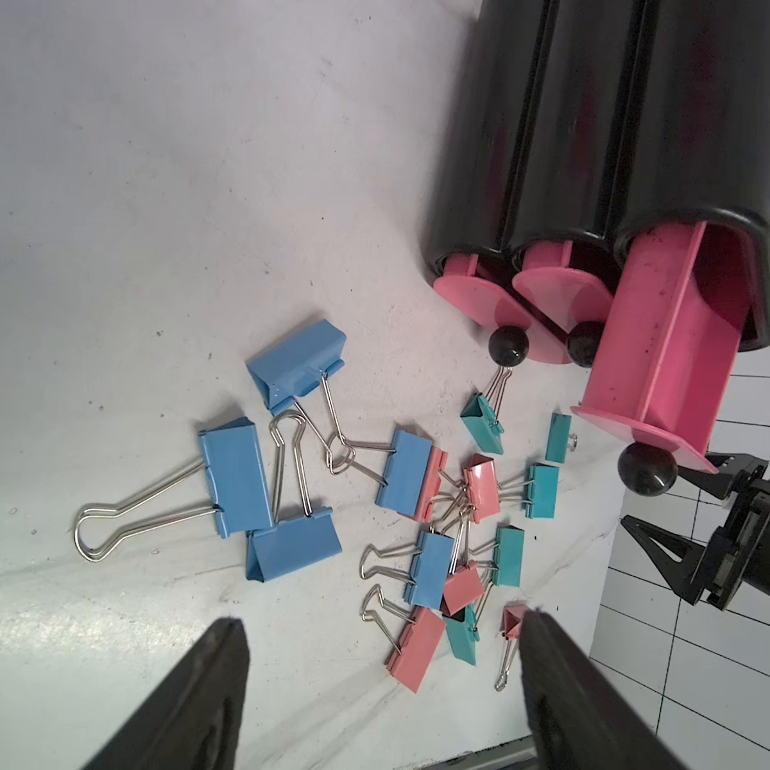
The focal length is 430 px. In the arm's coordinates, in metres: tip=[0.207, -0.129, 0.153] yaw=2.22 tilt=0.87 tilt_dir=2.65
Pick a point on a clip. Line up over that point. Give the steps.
Clip: at (231, 461)
Where the gripper would land: (138, 478)
Gap right in the image ≈ 0.038 m
Gap up in the image ≈ 0.002 m
Image right, in the arm's axes = (cos(yaw), sin(yaw)) = (cos(2.22), sin(2.22)) = (-0.605, 0.797)
Image up, in the arm's axes = (-sin(yaw), cos(yaw)) = (-0.797, -0.605)
Move = gap right × image right + gap up × image up = 0.038 × (-0.605, 0.797) + 0.002 × (-0.797, -0.605) = (-0.025, 0.029) m
New position = tip + move = (0.207, -0.129) + (-0.025, 0.029) = (0.182, -0.100) m
Length of the move = √((-0.025)² + 0.029²) = 0.038 m
Already lined up (within 0.02 m)? 0.038 ≥ 0.02, so no
